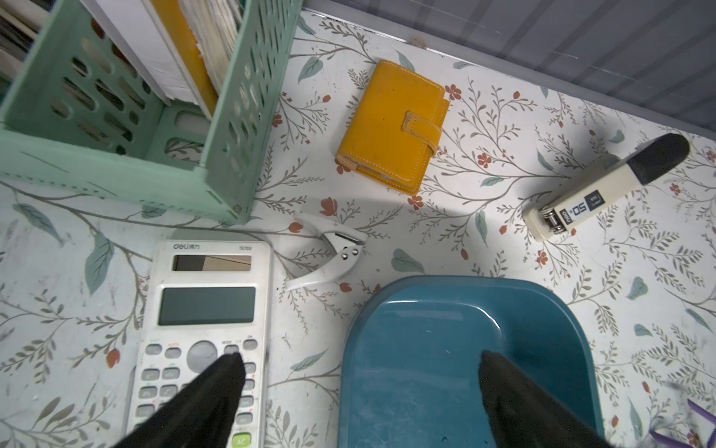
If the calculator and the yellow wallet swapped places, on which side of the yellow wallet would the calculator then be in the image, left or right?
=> Right
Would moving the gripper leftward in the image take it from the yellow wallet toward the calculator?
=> Yes
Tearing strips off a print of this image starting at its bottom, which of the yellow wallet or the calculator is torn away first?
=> The calculator
